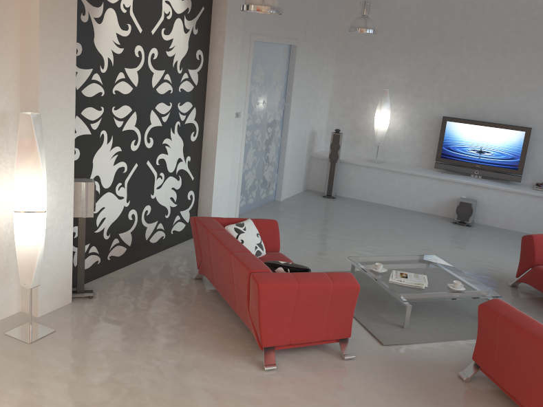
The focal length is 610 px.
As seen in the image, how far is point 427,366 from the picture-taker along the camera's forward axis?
199 inches

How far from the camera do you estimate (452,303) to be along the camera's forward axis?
639 cm

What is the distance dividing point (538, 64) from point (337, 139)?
3.29 m

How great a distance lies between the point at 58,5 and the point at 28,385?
285 cm

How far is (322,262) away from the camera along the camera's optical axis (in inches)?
285

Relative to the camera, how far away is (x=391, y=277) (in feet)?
19.9

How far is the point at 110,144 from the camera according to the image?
5.88 meters

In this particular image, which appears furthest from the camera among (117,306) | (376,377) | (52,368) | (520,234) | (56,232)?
(520,234)

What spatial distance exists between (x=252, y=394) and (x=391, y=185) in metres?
6.52

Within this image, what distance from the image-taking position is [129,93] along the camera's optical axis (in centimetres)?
599

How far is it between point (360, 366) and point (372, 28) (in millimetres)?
4776

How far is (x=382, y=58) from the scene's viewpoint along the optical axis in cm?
1057

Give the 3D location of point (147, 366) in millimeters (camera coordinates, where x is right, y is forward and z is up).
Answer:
(-935, 4586, -1233)

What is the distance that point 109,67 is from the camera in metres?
5.66

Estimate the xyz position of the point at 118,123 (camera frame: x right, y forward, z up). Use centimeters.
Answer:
(-149, 593, 78)

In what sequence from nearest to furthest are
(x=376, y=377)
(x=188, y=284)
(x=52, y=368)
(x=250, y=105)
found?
(x=52, y=368) → (x=376, y=377) → (x=188, y=284) → (x=250, y=105)

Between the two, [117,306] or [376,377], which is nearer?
[376,377]

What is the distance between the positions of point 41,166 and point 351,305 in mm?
2653

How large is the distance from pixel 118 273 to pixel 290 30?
183 inches

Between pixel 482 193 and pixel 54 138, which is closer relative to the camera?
pixel 54 138

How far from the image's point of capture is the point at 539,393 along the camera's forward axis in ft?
13.8

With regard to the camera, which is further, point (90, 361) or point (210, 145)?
point (210, 145)

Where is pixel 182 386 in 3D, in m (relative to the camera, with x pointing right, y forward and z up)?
(-0.64, 4.38, -1.32)
